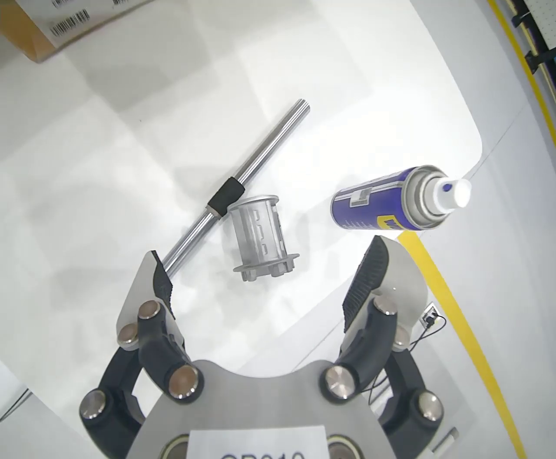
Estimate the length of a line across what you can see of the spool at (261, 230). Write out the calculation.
Actual span ≈ 7.2 cm
Edges: (256, 197), (269, 274)
Span in pixels = √((269 - 256)² + (274 - 197)²) = 78 px
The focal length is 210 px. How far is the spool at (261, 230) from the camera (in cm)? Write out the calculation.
Distance = focal length · actual span / span in pixels = 210 · 7.2 / 78 = 19.4 cm
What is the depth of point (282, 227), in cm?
22.8
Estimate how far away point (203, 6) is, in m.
0.189
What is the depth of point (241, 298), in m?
0.223
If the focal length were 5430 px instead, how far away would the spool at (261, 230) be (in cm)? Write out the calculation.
Distance = focal length · actual span / span in pixels = 5430 · 7.2 / 78 = 501.2 cm
